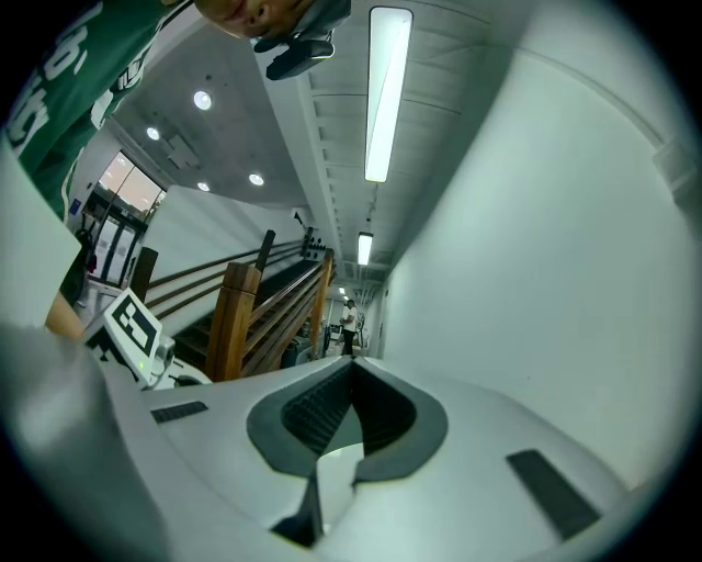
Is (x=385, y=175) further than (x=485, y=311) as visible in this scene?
Yes

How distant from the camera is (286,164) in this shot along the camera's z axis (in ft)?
8.39

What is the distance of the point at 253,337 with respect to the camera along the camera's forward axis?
112.7cm

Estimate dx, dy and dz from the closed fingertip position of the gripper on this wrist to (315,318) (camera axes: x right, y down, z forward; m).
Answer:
(-0.661, 0.658, 2.627)

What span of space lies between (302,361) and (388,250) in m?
2.46

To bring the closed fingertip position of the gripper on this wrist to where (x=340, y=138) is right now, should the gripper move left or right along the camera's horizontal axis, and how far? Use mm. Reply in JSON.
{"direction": "left", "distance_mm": 115}

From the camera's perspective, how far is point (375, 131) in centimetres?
82.5

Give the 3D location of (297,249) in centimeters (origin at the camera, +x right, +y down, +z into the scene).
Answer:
(-163.8, -79.8, 459.8)

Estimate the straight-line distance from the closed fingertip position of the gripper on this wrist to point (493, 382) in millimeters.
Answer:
703

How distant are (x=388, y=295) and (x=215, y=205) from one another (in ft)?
10.78

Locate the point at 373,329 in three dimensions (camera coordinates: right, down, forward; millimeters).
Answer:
(481, 1331, 4055)

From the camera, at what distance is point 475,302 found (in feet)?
2.22

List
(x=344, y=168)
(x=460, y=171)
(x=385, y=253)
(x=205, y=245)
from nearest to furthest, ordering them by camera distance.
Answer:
(x=460, y=171), (x=344, y=168), (x=205, y=245), (x=385, y=253)

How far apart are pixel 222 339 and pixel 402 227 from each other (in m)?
2.45

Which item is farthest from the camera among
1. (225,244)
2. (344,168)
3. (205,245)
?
(225,244)

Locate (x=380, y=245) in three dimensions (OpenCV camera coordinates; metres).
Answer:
(0.481, -0.601, 3.046)

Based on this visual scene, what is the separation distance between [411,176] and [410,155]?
0.24 metres

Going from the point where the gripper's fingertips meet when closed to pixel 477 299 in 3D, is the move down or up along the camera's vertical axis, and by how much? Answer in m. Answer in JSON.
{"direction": "down", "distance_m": 0.048}

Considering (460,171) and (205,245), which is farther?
(205,245)

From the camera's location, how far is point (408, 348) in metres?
1.54

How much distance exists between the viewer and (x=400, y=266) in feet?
8.26

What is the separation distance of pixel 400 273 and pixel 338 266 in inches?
69.68

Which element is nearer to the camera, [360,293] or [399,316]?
[399,316]

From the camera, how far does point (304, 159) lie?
49.17 inches

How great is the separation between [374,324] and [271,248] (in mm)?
3057

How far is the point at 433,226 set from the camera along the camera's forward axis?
4.388 feet

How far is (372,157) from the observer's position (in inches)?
40.28
